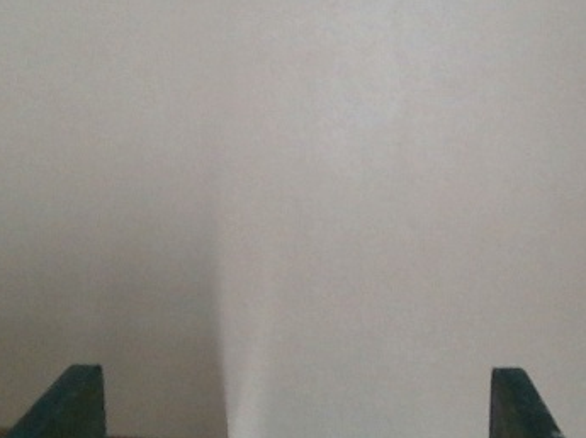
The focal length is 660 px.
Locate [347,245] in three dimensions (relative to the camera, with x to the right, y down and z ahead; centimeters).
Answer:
(3.8, 1.7, 45.4)

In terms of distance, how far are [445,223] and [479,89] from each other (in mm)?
97

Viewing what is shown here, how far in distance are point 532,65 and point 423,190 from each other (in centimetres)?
11.8

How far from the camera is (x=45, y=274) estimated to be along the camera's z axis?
0.468m

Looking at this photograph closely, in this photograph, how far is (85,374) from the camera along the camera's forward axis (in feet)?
0.493

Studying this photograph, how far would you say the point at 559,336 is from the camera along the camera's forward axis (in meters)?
0.447

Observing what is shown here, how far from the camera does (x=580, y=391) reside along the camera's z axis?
44.6 cm

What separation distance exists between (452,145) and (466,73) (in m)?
0.051

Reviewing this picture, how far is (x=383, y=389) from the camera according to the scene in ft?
1.491

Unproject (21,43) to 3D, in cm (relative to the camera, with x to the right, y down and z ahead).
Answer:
(-19.1, -12.4, 46.6)

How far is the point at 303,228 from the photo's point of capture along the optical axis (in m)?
0.456

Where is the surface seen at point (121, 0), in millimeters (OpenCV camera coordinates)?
(-121, -155, 461)

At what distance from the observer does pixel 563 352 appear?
1.465ft

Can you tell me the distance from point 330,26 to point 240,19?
64mm

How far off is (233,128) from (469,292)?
0.198 m

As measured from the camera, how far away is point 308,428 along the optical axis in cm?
45.8

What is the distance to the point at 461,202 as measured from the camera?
44.9 cm

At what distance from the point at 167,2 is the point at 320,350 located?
26.5 centimetres
